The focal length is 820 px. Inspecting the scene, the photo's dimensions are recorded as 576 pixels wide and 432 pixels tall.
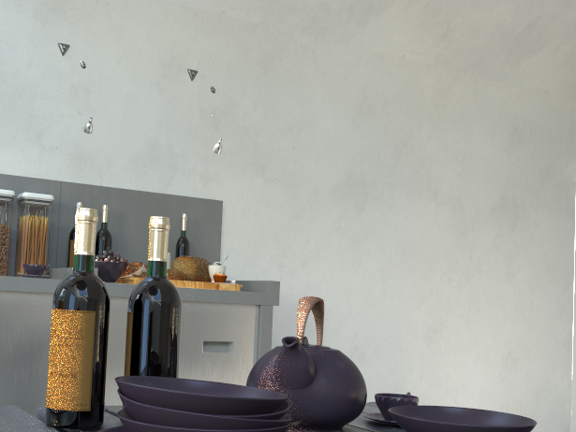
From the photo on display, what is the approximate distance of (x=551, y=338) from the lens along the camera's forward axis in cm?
491

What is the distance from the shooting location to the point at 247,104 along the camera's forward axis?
3.96 meters

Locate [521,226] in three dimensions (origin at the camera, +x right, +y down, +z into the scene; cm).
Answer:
(136, 7, 485)

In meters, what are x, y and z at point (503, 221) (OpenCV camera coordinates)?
(1.23, 0.03, 4.78)

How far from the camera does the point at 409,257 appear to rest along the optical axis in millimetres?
4404

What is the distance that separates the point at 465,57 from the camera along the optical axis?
182 inches

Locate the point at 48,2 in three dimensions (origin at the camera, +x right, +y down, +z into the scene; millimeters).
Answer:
(-1012, -909, 3488)

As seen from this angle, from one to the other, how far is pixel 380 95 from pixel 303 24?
58 centimetres

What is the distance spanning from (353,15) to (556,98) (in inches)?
63.1

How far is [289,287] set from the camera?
4005 millimetres

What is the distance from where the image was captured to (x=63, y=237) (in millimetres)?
3430

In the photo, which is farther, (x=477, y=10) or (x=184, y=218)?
(x=477, y=10)

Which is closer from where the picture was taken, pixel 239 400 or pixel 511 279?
pixel 239 400

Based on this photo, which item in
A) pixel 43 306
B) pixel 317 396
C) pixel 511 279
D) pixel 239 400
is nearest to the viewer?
pixel 239 400

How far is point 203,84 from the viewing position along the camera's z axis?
384 centimetres

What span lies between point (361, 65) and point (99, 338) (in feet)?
10.8

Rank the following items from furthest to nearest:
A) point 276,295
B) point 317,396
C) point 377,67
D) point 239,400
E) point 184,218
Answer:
1. point 377,67
2. point 184,218
3. point 276,295
4. point 317,396
5. point 239,400

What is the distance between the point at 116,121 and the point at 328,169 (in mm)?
1127

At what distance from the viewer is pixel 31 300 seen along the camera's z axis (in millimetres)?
2821

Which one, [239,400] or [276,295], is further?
[276,295]

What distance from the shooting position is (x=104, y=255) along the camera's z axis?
3.02 m

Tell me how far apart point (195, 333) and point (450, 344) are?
187 centimetres

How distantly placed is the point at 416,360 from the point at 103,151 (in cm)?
199
